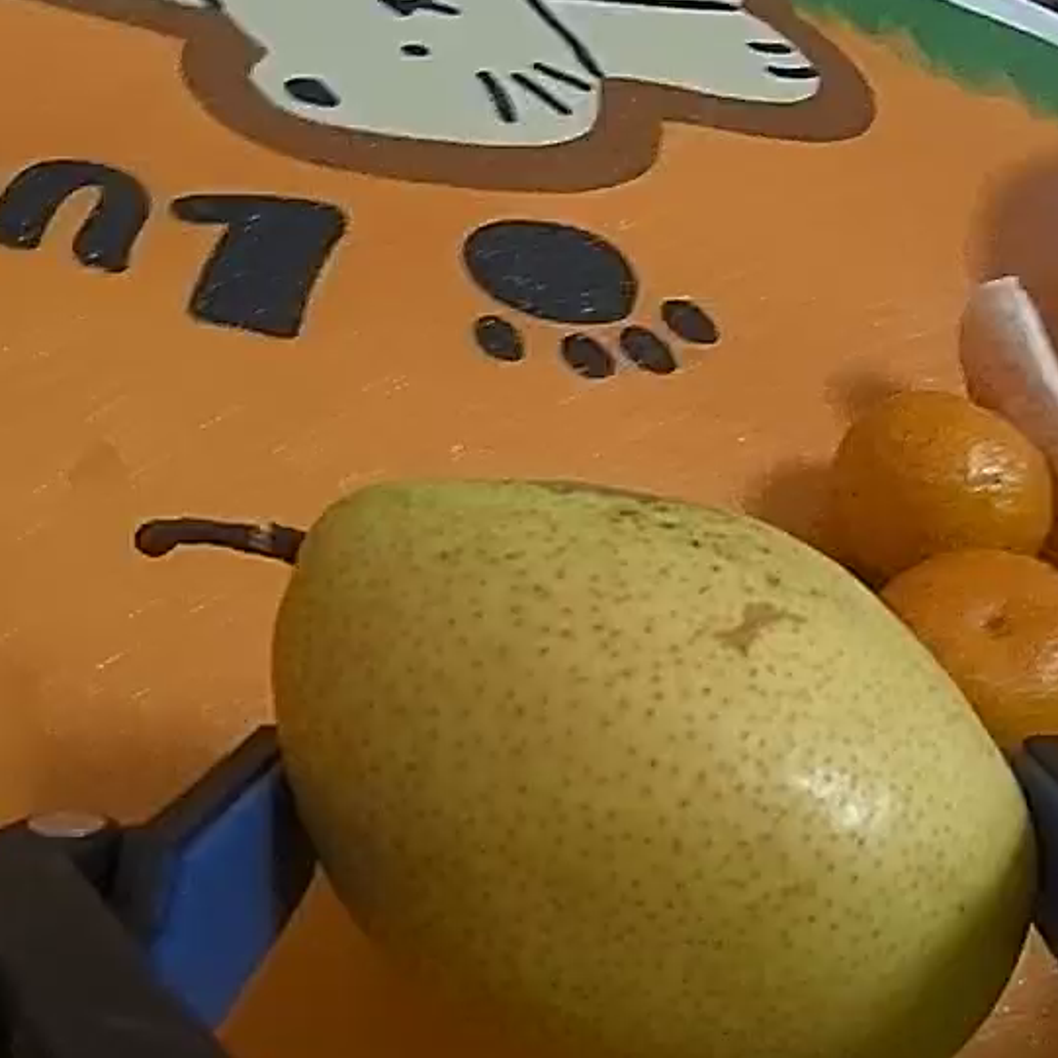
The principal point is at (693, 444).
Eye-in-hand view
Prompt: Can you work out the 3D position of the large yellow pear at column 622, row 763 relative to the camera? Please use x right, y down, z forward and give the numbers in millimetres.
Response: (-3, 27, 111)

